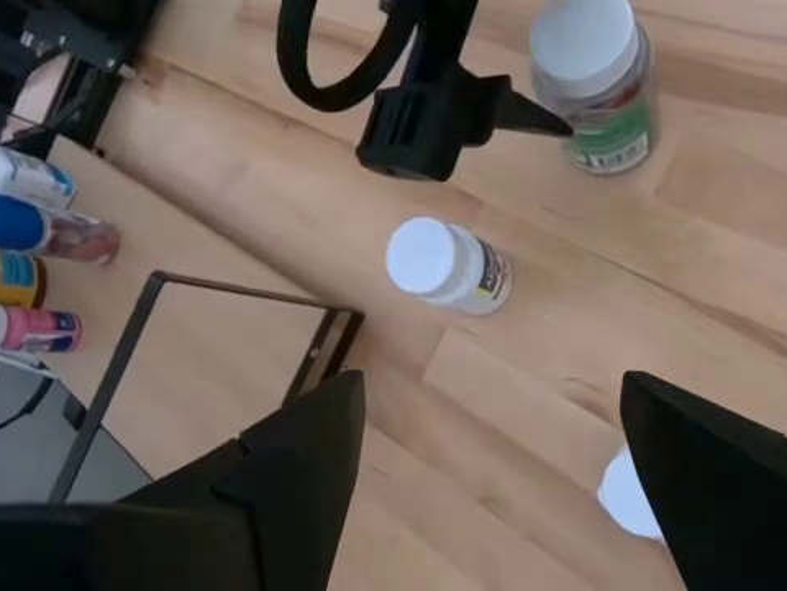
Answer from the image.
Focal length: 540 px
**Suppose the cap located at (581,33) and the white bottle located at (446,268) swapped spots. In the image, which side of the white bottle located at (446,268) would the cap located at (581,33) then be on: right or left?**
Left.

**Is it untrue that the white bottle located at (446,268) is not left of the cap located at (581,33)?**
Yes.

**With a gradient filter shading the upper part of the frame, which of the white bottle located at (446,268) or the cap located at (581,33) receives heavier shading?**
The cap.

